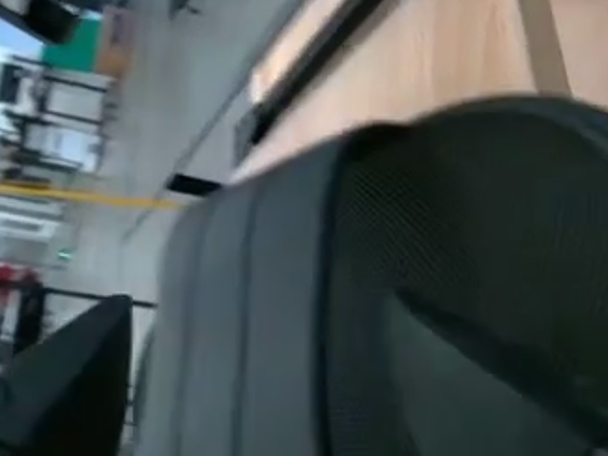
- Under 130 mm from the camera, the point at (461, 331)? True or false?
- true
- how far apart the point at (49, 374) and the point at (577, 6)
I need it in mm.
- 317 mm
- I'm trying to figure out how much farther back the point at (577, 6) is than the point at (541, 453). Any idea, in mm?
- 243 mm
- 170 mm — is the point at (49, 374) closer than that to the camera? True or false?
- true
- Please tell me the depth of the point at (444, 436) as seen from the camera. I need it in mm.
- 90 mm
